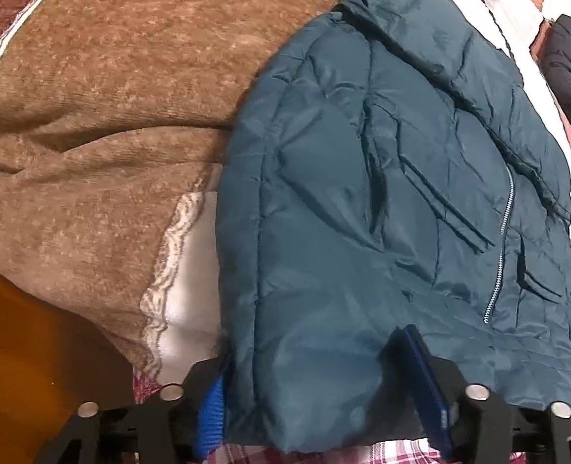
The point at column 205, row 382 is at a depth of 8 centimetres.
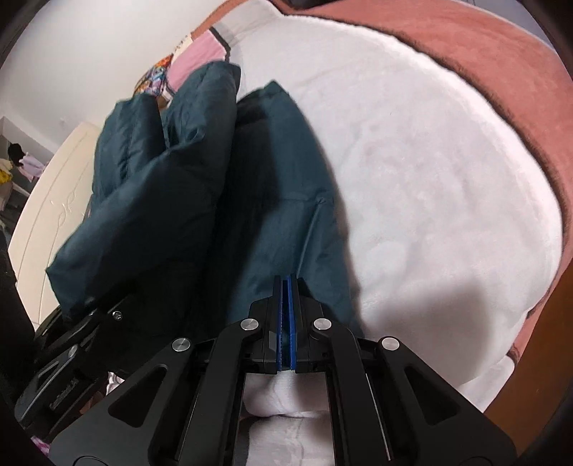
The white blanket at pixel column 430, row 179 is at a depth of 12 centimetres.
